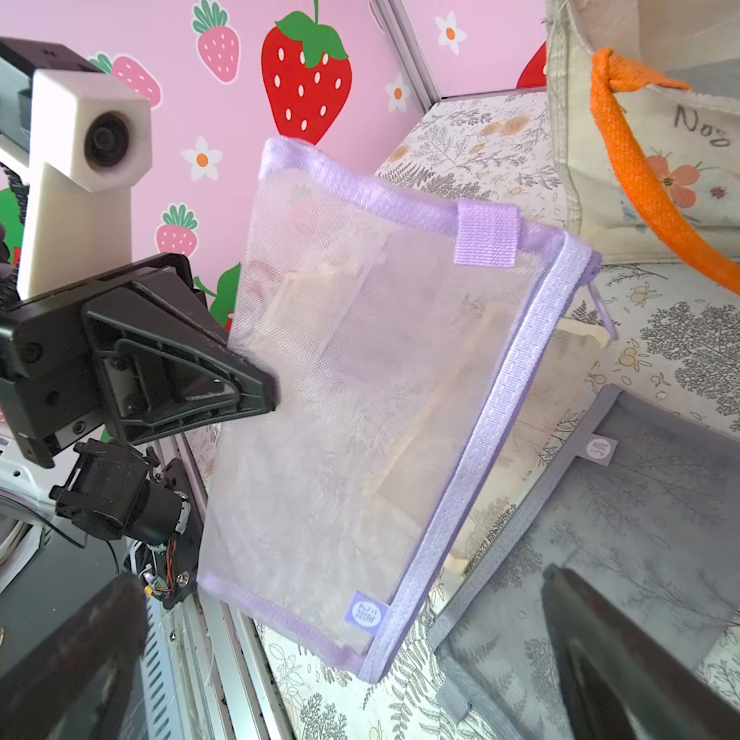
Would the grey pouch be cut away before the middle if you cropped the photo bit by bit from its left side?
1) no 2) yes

1

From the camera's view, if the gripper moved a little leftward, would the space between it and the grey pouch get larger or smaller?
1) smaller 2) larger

2

